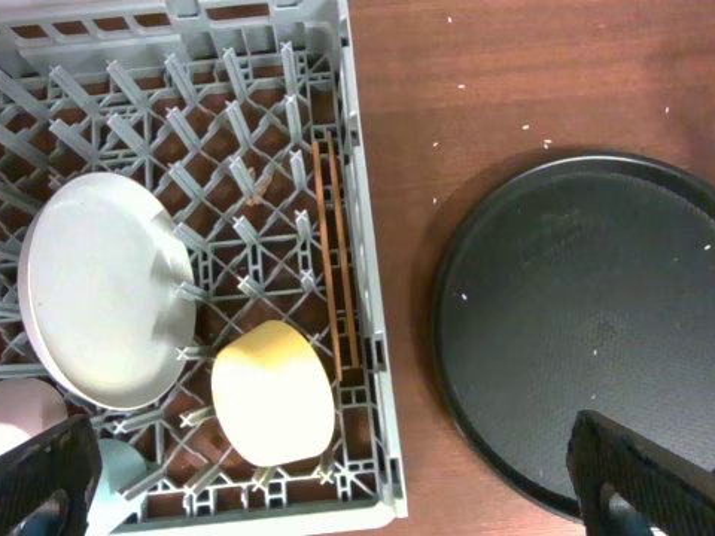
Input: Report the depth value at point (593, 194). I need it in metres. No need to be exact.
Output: about 0.52 m
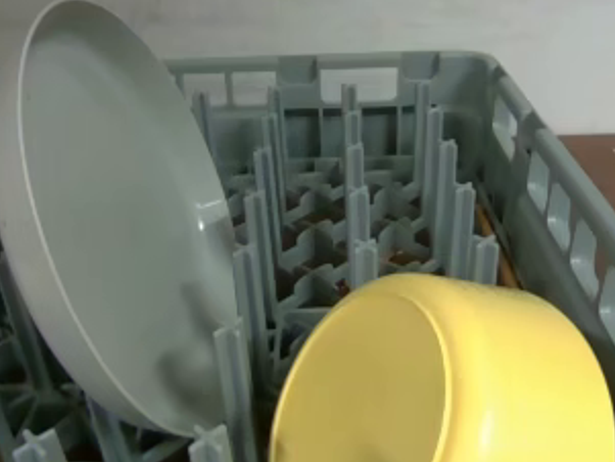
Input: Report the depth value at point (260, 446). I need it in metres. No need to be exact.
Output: about 0.29 m
